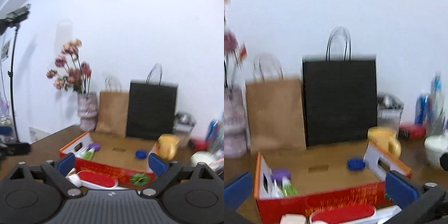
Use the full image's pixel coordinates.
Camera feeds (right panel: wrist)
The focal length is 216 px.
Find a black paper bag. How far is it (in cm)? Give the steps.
Position in the image: (339, 100)
Opposite edges: (301, 87), (376, 85)
Span in the image = √((376 − 301)² + (87 − 85)²) = 75 px
Physical span ≈ 25.9 cm
Depth = focal length × physical span ÷ span in the image = 216 × 25.9 ÷ 75 = 74.6 cm
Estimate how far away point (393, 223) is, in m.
0.07
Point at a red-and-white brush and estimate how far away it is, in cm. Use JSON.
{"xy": [344, 216], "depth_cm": 36.7}
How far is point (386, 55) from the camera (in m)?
0.82
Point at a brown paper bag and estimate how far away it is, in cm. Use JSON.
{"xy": [276, 115], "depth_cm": 75.0}
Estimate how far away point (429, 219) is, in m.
0.07
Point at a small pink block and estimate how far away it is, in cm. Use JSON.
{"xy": [293, 223], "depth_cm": 33.8}
